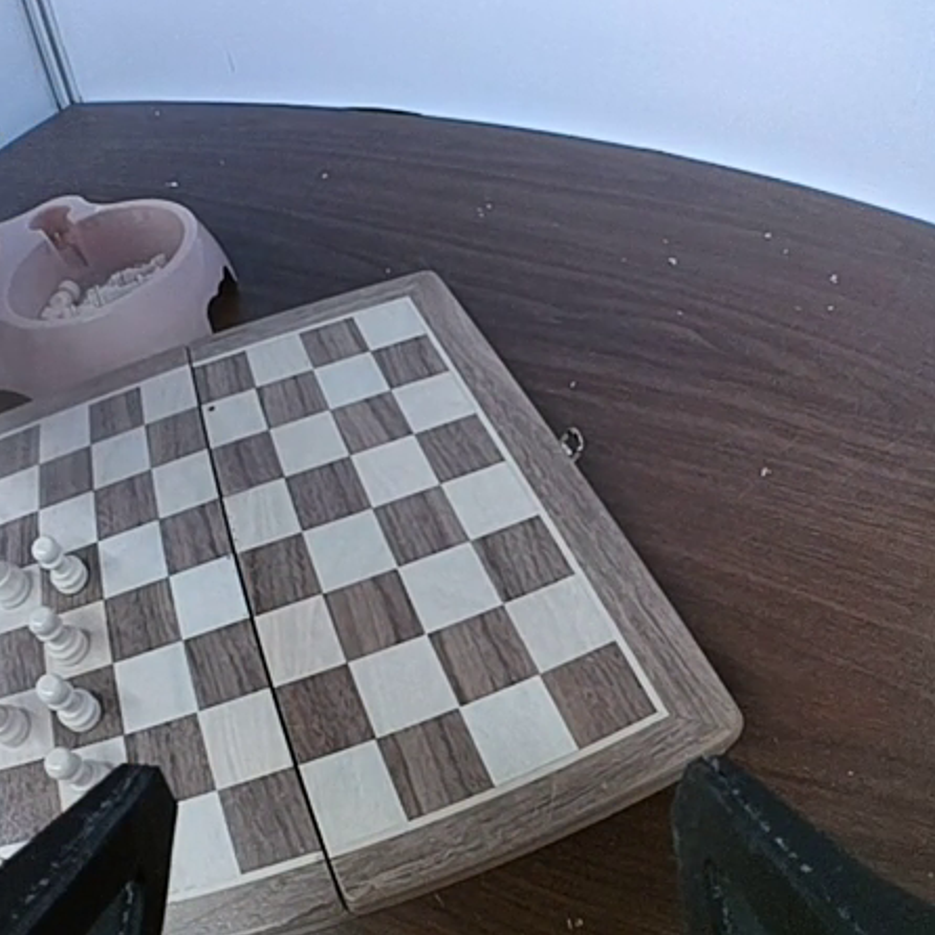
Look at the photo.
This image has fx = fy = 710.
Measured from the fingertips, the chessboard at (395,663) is fifteen centimetres away.
